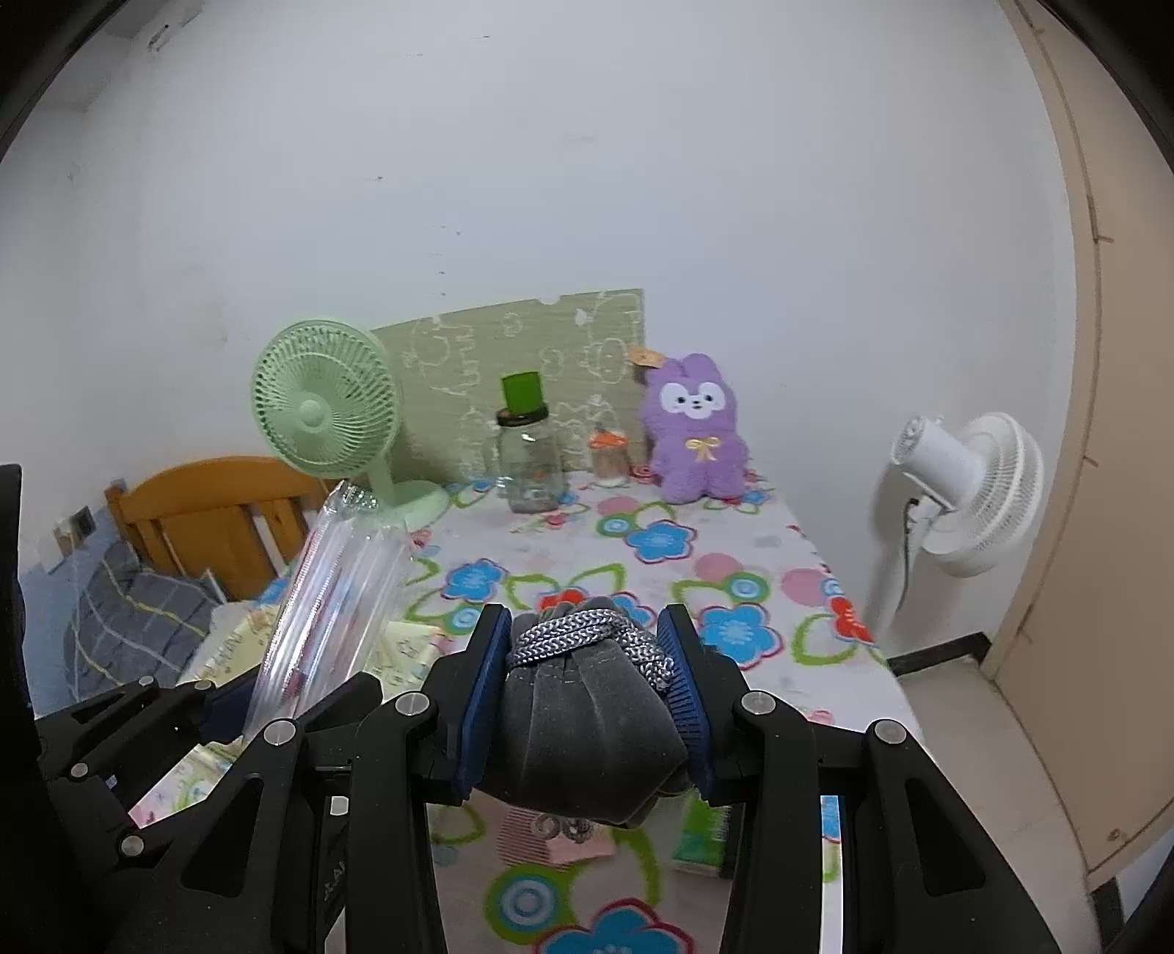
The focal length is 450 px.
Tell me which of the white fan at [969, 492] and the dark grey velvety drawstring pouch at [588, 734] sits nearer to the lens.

the dark grey velvety drawstring pouch

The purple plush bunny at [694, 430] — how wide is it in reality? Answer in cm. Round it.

13cm

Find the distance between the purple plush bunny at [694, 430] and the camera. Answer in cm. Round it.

58cm

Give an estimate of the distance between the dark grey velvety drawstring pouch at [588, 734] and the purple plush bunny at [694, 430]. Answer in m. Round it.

0.53m

